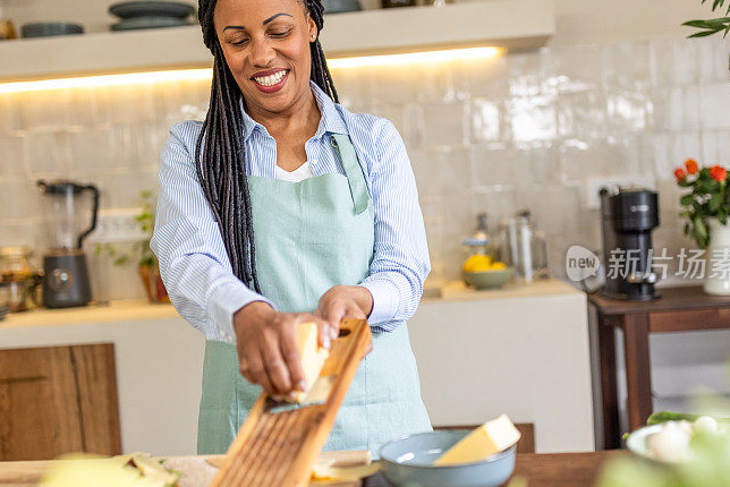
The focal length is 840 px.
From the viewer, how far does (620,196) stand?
2691 mm

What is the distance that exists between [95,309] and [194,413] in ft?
2.01

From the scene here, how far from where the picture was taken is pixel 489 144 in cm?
316

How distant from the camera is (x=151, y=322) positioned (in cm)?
271

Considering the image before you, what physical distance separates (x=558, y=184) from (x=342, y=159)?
165 centimetres

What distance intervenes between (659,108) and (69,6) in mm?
2259

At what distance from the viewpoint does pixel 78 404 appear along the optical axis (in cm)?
273

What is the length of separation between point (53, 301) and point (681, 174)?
2255 millimetres

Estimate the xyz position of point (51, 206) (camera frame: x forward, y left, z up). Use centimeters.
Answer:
(325, 121, 14)

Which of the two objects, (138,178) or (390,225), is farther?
(138,178)

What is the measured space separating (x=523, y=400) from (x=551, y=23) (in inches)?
48.4

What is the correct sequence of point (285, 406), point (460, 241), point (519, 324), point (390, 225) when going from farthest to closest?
point (460, 241) → point (519, 324) → point (390, 225) → point (285, 406)

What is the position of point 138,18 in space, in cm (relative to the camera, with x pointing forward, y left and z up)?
(294, 79, 78)

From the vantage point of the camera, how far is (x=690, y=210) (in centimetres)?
299

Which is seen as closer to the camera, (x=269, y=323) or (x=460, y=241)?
(x=269, y=323)

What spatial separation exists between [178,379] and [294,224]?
49.2 inches

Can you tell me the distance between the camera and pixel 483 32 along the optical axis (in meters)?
2.79

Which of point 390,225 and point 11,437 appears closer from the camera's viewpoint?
point 390,225

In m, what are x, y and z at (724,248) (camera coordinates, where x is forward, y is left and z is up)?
(2.71, -1.16, -0.02)

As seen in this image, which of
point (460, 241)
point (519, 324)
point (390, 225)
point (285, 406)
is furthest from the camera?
point (460, 241)

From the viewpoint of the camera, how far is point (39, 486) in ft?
3.64

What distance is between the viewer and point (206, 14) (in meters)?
1.66

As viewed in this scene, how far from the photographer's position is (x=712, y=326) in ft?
8.48
